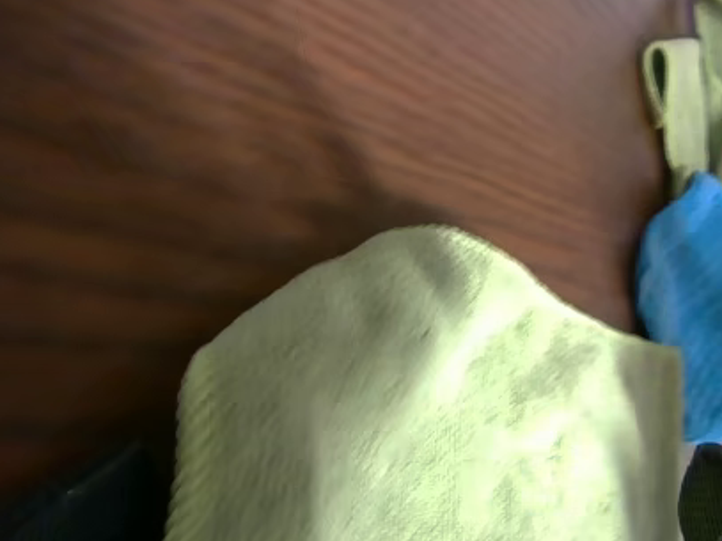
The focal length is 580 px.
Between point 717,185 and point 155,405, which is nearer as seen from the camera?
point 155,405

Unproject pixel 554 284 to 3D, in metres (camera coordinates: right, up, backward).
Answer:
(0.078, -0.006, -0.227)

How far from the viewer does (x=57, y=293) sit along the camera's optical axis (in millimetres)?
96

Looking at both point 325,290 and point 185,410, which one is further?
point 325,290

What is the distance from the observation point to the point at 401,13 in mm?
168

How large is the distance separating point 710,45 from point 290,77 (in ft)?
1.437

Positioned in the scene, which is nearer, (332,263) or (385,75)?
(332,263)

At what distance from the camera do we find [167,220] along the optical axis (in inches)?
4.35

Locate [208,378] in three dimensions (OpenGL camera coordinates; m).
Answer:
(-0.027, -0.019, -0.104)

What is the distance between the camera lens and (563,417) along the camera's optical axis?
208 mm

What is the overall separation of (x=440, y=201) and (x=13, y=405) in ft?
0.396

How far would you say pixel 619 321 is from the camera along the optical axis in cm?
27.8

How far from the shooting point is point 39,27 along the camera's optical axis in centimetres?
9.7

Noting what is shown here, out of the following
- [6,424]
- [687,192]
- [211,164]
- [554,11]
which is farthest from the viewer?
[687,192]

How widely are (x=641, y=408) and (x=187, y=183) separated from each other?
24.0 centimetres

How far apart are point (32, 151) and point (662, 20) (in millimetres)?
427

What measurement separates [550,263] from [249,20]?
15.0cm

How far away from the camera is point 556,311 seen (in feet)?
0.687

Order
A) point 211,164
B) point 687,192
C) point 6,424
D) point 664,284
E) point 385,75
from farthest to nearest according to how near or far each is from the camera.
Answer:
point 687,192
point 664,284
point 385,75
point 211,164
point 6,424

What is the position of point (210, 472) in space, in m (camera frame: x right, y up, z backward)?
(-0.025, -0.034, -0.100)

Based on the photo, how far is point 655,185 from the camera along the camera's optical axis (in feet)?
1.113

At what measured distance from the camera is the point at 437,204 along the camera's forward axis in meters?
0.173

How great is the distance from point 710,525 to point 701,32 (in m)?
0.470
